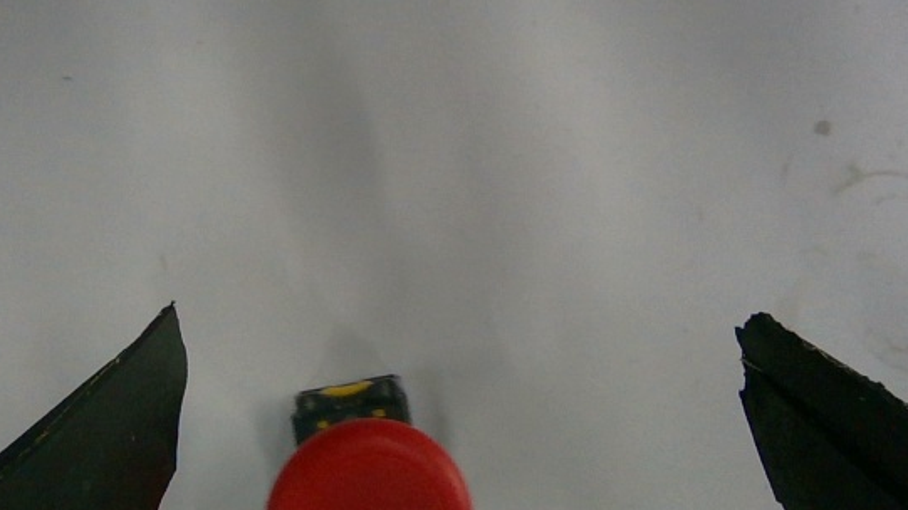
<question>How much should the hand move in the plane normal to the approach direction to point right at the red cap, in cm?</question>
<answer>1.4 to the left / 3.7 down</answer>
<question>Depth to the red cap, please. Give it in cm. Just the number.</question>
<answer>11.9</answer>
